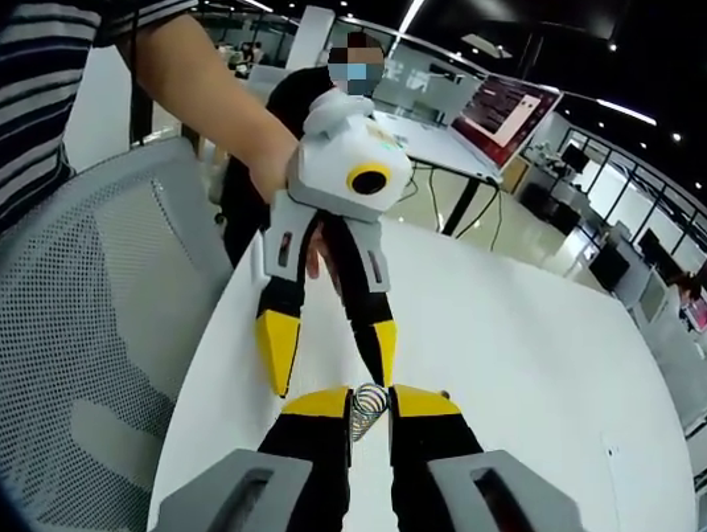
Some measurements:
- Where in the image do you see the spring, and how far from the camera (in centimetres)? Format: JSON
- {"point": [366, 410], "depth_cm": 11.7}
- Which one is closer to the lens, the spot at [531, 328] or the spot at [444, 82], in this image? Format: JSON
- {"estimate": "spot at [531, 328]"}
